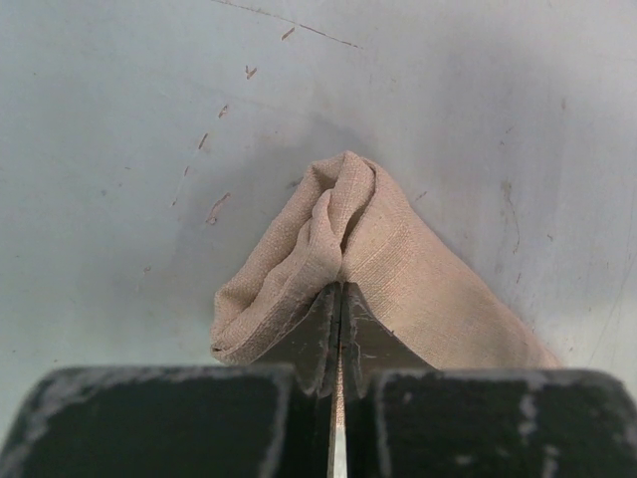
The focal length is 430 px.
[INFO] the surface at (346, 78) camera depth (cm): 15
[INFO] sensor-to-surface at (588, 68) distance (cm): 25
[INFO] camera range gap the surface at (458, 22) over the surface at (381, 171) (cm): 3
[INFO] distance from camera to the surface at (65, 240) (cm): 11
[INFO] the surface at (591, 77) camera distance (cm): 25
